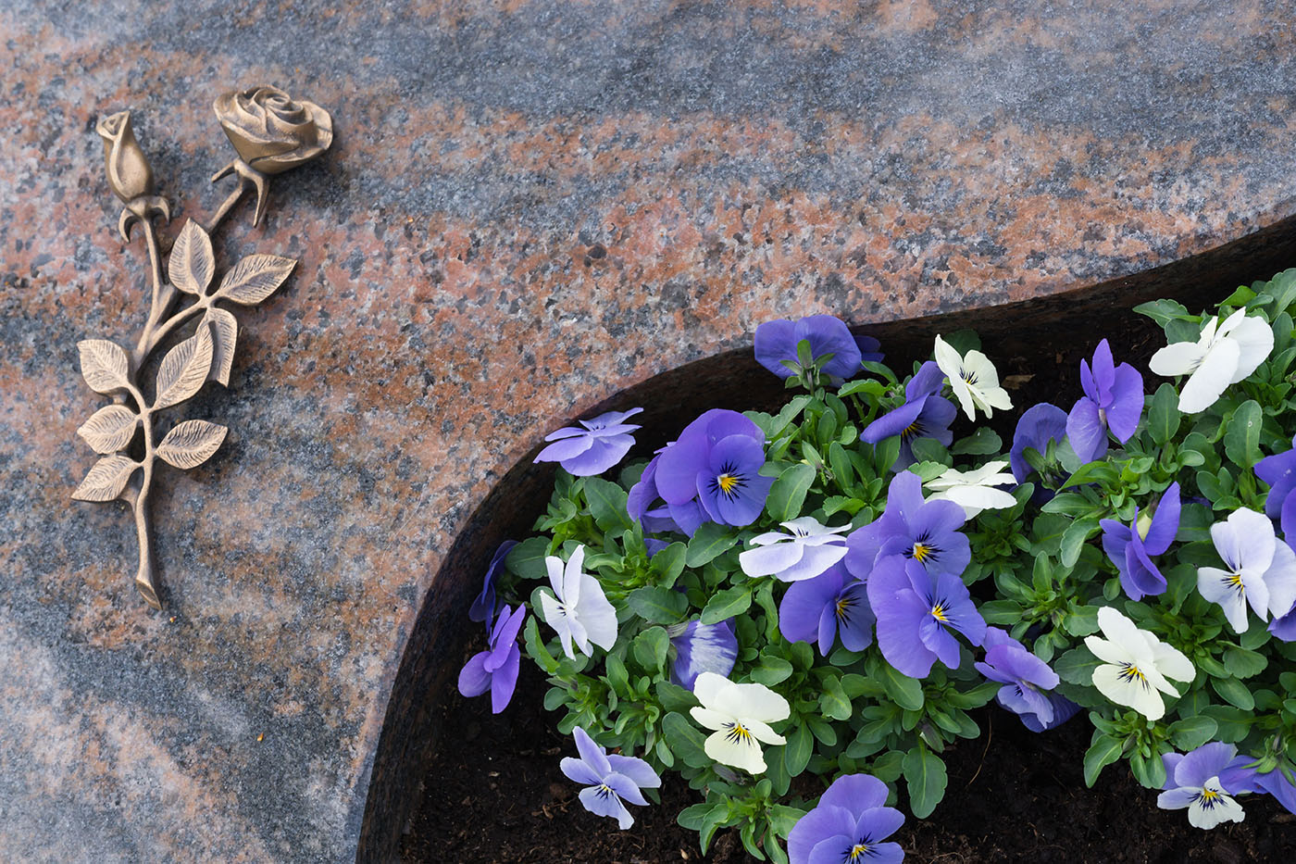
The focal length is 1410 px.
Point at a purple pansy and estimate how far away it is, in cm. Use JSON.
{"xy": [920, 615], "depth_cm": 59.2}
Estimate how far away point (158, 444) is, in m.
0.733
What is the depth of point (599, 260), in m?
0.720
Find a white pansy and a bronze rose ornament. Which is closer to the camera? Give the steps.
White pansy: pixel (1215, 358), depth ≈ 57.8 cm
Bronze rose ornament: pixel (205, 301), depth ≈ 73.8 cm
Compare the depths: 57.8 < 73.8
Answer: white pansy
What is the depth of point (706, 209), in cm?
71.4
